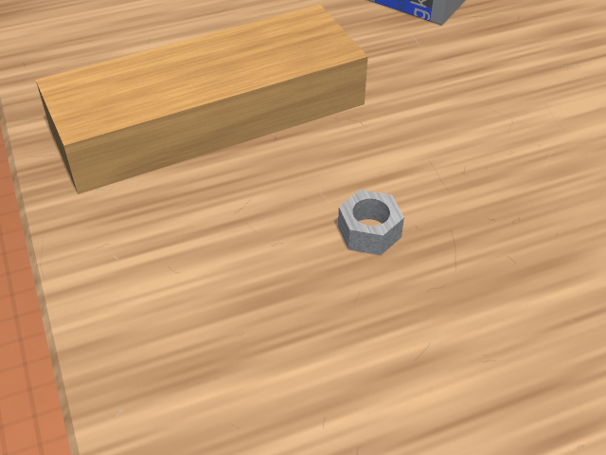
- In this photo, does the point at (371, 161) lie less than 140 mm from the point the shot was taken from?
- no
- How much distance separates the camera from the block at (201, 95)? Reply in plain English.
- Estimated at 241 mm.
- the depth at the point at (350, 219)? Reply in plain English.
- Approximately 221 mm.
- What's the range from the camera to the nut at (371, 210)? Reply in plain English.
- It's about 230 mm away.
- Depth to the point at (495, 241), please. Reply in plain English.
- 227 mm or so.
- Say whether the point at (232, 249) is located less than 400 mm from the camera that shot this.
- yes
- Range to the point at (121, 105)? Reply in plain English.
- 237 mm.
